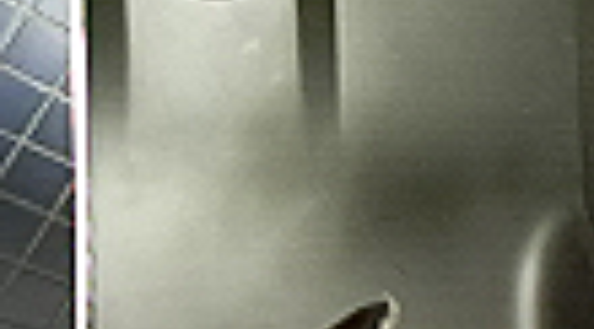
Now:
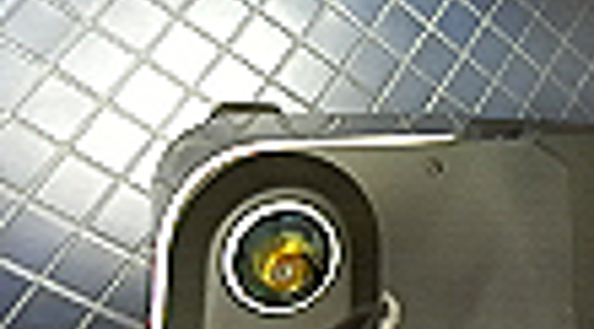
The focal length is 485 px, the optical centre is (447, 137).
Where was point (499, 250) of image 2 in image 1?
out of view
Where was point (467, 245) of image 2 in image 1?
out of view
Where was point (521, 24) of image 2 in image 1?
out of view
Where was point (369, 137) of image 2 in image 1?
out of view
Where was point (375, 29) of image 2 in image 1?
out of view
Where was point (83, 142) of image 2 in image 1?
out of view
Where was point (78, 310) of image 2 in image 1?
hidden
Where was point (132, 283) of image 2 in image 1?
hidden
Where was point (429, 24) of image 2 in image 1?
out of view
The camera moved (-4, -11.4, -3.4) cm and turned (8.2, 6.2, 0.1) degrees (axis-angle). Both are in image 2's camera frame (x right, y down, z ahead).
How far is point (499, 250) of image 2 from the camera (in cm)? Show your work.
In image 1: out of view, so can't triangulate
Depth by eye ~ 28.0 cm
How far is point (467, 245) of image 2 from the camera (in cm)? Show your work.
In image 1: out of view, so can't triangulate
Depth by eye ~ 27.3 cm
